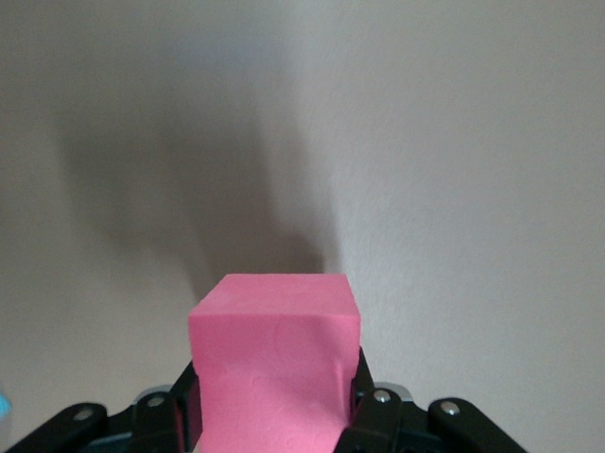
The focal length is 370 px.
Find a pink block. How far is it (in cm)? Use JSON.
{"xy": [274, 337], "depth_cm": 12.3}
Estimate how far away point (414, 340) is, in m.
0.223
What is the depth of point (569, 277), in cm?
22.3
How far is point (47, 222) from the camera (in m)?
0.206
